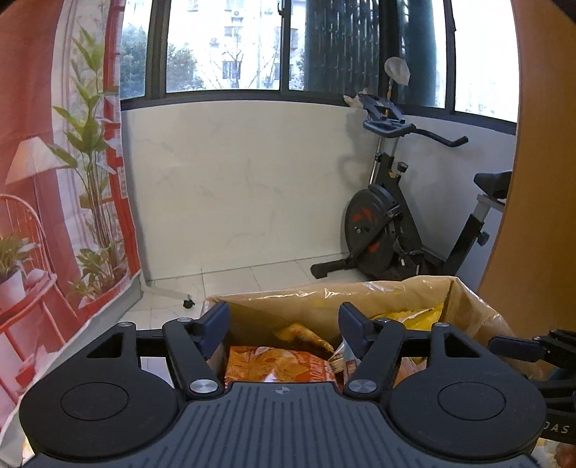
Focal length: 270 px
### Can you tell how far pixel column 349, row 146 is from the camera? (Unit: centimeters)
154.2 centimeters.

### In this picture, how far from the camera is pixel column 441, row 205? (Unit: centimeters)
121.3 centimeters.

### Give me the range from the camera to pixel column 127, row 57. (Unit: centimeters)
106.3 centimeters.

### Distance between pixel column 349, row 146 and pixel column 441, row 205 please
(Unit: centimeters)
66.3 centimeters.

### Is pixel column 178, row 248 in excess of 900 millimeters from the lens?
Yes.

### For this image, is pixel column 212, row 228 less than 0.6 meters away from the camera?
No.

